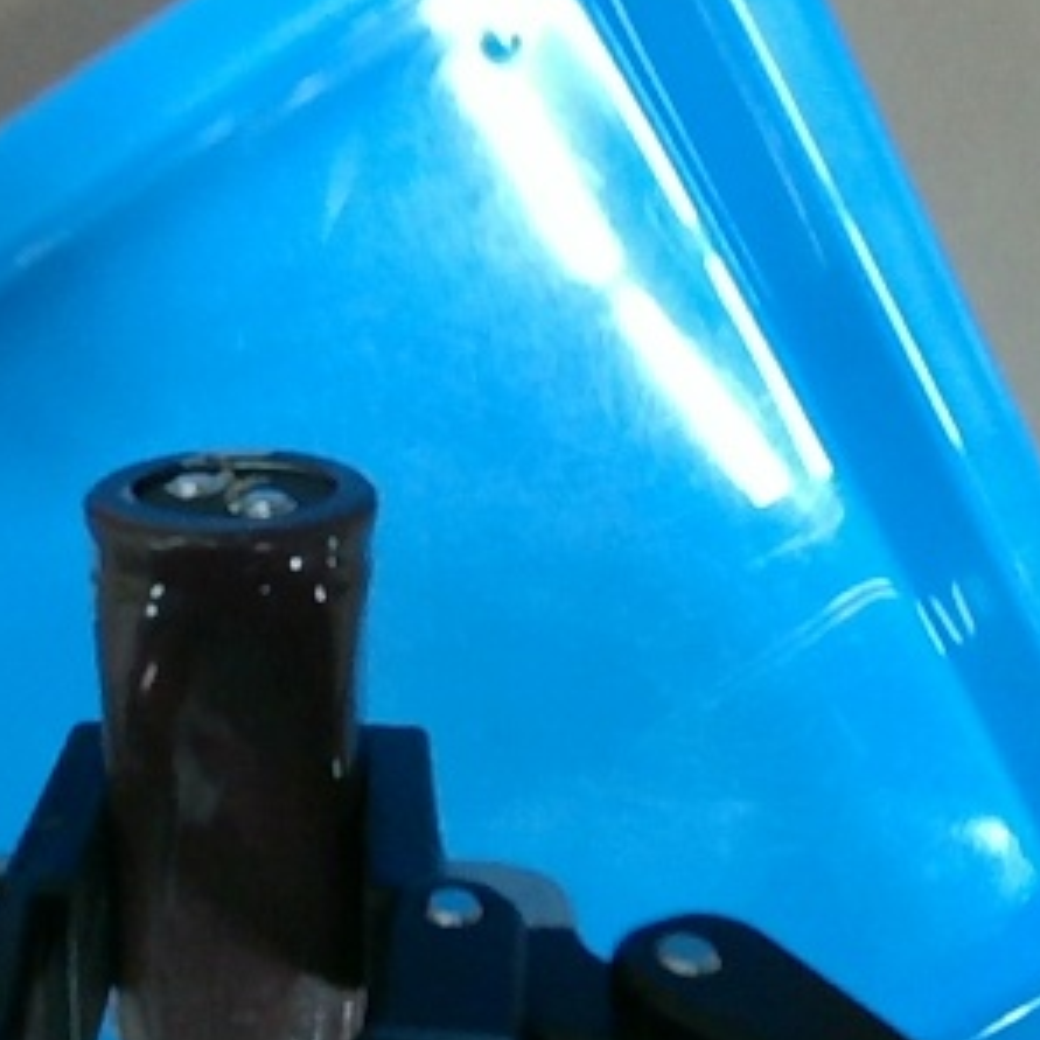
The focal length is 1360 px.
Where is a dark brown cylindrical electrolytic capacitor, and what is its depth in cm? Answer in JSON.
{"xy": [229, 551], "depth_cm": 12.6}
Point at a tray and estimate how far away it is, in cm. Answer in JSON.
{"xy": [502, 201], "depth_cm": 22.9}
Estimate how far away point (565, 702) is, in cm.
27.0
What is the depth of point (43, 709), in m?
0.25
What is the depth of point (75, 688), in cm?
25.2
